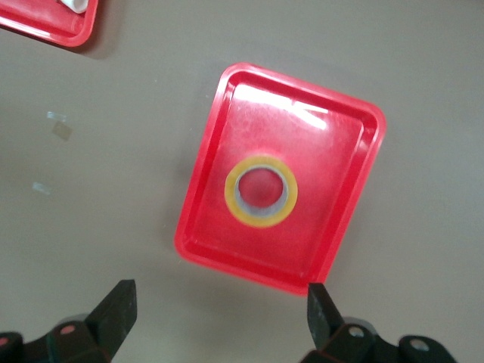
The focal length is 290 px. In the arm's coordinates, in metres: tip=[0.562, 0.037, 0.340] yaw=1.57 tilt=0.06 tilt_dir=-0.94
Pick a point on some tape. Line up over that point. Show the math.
Tape: pixel (260, 191)
Spot straight below the gripper: (245, 187)
Gap right in the image ≈ 0.026 m
Gap up in the image ≈ -0.006 m
Image right, in the arm's axes = (cos(yaw), sin(yaw)) = (cos(1.57), sin(1.57)) = (0.001, 1.000)
Image up, in the arm's axes = (-sin(yaw), cos(yaw)) = (-1.000, 0.001)
Move = gap right × image right + gap up × image up = 0.026 × (0.001, 1.000) + (-0.006) × (-1.000, 0.001) = (0.006, 0.026) m
New position = tip + move = (0.562, 0.037) + (0.006, 0.026) = (0.568, 0.063) m
Length of the move = √(0.006² + 0.026²) = 0.027 m
Already lined up (within 0.02 m)? 0.027 ≥ 0.02, so no
